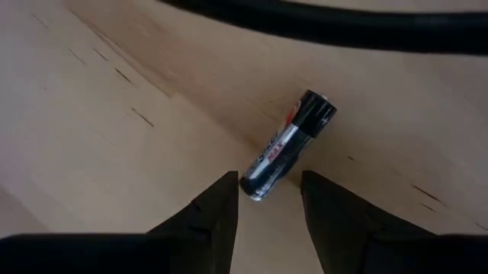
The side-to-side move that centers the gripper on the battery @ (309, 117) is 1.4 cm to the right.
